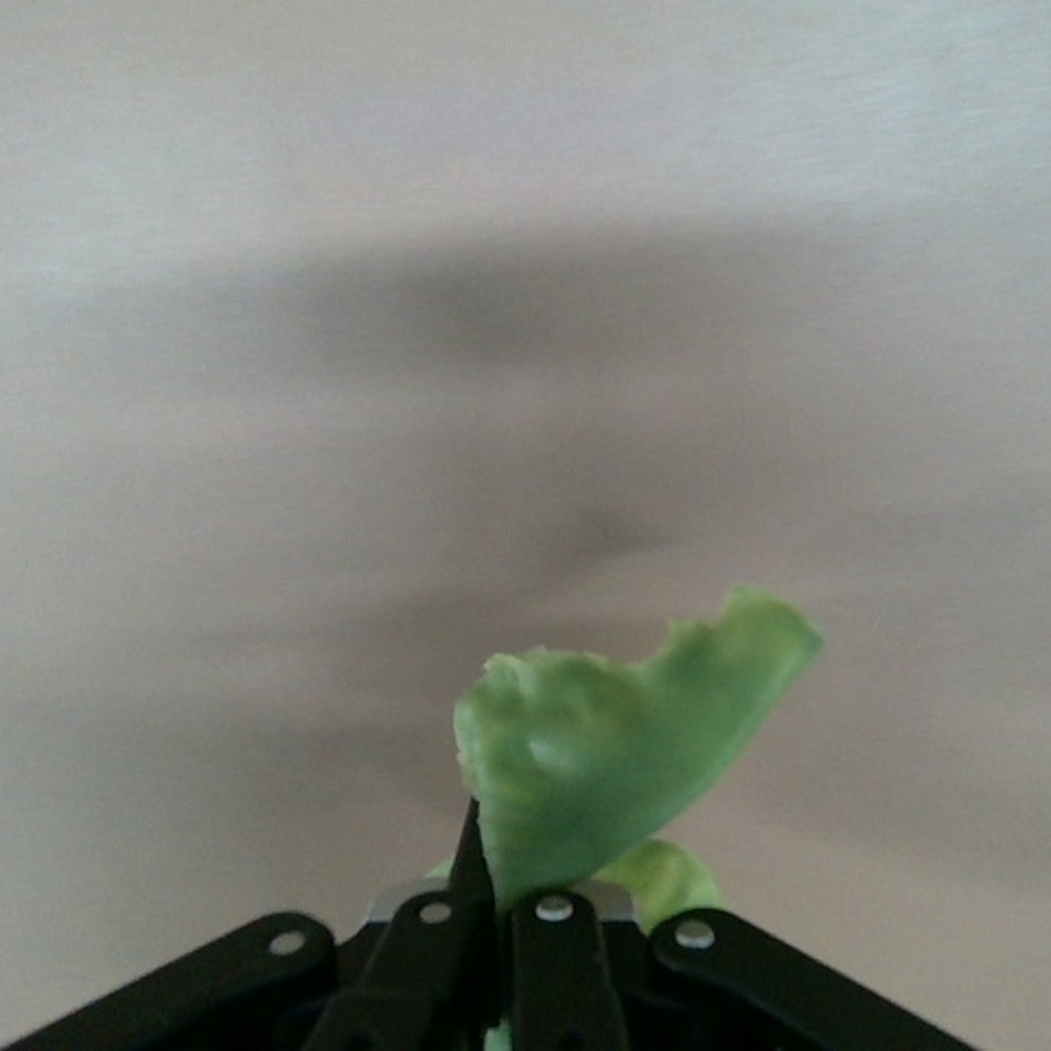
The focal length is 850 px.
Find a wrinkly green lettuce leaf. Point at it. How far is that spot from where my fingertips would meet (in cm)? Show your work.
Where the fingertips would meet: pixel (516, 837), depth ≈ 16.4 cm
Wrinkly green lettuce leaf: pixel (590, 749), depth ≈ 13.0 cm
Ahead = object depth - fingertip depth = 13.0 - 16.4 = -3.4 cm
Right of the fingertips ≈ 1.4 cm
Down from the fingertips ≈ -2.6 cm
Total distance = √(ahead² + right² + down²) = √((-3.4)² + 1.4² + (-2.6)²) = 4.5 cm
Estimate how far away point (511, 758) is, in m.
0.13
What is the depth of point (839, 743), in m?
0.23
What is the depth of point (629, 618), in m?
0.23
